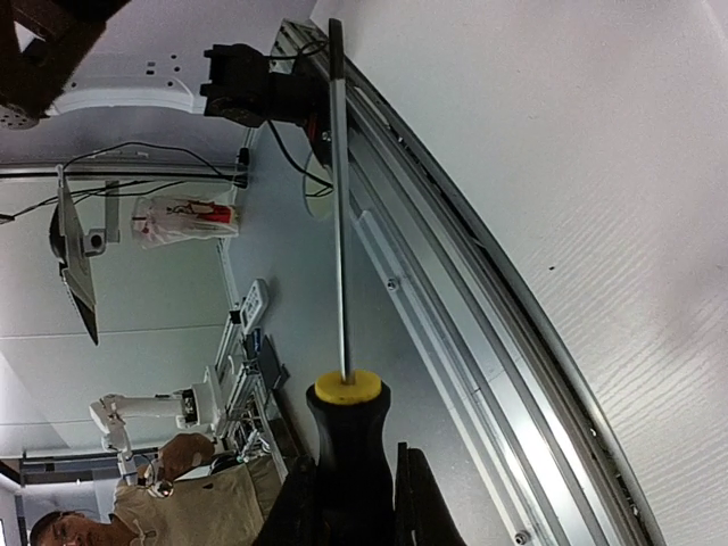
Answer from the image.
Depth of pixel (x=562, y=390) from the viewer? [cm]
That's 22.5 cm.
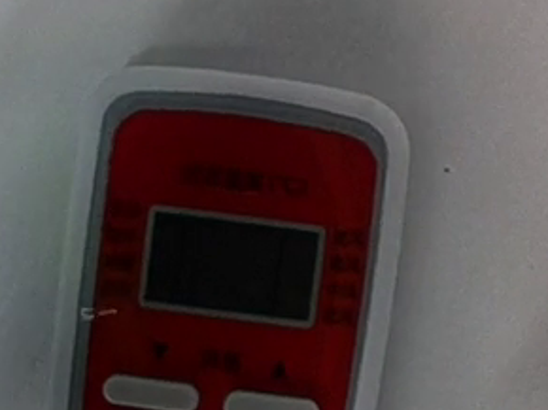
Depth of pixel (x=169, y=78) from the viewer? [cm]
That's 11.7 cm.
